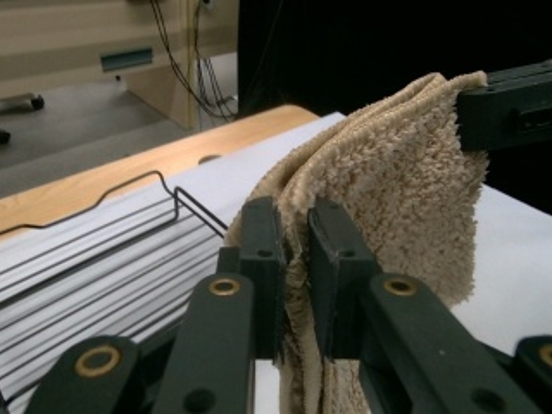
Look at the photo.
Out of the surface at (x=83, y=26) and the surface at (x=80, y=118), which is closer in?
The surface at (x=83, y=26)
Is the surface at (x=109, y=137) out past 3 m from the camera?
Nope
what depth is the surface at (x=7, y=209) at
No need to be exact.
0.4 m
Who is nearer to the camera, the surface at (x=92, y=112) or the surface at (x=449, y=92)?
The surface at (x=449, y=92)
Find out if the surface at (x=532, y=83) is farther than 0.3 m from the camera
Nope
